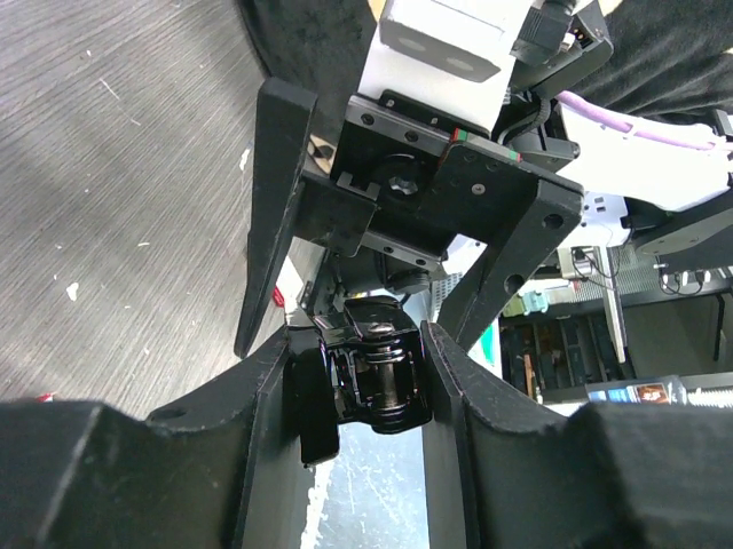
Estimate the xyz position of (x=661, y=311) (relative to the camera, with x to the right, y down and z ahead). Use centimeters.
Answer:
(315.4, 38.2, 476.3)

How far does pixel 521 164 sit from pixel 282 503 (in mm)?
152

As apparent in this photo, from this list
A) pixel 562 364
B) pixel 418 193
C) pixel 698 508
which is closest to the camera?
pixel 698 508

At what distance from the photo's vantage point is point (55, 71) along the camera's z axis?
0.284m

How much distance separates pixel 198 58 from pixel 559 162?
0.339m

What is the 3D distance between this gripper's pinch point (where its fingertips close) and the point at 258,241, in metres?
0.072

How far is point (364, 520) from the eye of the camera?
52.8 centimetres

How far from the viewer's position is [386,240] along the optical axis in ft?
0.820

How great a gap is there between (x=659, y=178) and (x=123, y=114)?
413mm

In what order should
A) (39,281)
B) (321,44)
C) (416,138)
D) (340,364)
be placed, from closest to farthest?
(340,364)
(416,138)
(39,281)
(321,44)

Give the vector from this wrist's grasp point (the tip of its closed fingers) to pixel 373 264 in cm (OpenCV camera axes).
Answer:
(1.1, -3.1, 40.1)

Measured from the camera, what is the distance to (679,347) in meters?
4.488

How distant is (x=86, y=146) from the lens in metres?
0.294

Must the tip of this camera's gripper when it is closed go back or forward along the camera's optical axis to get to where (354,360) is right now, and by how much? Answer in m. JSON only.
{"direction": "back", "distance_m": 0.028}

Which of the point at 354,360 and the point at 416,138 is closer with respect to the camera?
the point at 354,360

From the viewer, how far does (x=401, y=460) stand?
668mm

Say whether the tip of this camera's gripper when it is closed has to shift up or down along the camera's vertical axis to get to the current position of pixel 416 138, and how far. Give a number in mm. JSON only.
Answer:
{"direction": "up", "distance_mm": 75}

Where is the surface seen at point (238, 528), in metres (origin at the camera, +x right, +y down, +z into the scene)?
(-0.021, 0.042, 0.075)

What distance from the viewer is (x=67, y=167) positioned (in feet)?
0.913

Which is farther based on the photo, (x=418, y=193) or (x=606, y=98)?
(x=606, y=98)

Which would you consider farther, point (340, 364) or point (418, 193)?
point (418, 193)

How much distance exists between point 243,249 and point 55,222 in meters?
0.175

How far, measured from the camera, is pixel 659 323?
4714 millimetres

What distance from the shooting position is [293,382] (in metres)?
0.112

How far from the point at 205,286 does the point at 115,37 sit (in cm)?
20.0

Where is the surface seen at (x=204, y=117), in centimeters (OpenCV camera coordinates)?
(-14.9, -14.6, 41.1)

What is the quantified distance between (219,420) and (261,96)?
134mm
